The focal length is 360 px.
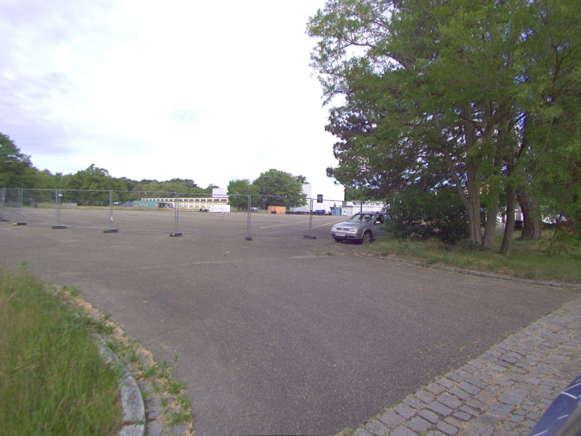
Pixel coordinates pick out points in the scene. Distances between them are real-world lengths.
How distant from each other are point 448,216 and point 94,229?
16720 millimetres

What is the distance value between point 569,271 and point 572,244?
24.2 feet

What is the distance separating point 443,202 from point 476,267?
4.16 m

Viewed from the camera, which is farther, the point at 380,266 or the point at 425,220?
the point at 425,220

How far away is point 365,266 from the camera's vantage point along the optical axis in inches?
384

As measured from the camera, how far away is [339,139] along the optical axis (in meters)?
20.9

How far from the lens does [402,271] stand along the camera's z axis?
914 centimetres

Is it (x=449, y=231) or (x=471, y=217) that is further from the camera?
(x=449, y=231)

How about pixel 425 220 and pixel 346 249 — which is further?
pixel 425 220

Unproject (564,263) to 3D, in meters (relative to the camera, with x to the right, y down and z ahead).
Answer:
(7.67, 1.22, 10.28)

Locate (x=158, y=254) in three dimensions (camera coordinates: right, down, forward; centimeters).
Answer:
(-383, 101, 1037)

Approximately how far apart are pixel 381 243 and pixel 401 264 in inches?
111

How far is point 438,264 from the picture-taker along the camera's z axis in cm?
1039

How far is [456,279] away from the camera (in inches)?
332

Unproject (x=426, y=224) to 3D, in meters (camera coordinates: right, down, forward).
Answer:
(5.22, 0.24, 13.95)

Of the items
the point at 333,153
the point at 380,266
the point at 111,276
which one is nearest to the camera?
the point at 111,276

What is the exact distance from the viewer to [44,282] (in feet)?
21.5

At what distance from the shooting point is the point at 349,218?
17.6 meters

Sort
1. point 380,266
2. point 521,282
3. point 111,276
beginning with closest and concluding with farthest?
1. point 111,276
2. point 521,282
3. point 380,266

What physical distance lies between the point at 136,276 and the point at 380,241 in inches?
357

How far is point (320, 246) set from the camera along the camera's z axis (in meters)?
14.2

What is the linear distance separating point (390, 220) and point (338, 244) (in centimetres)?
233

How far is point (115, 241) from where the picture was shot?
532 inches
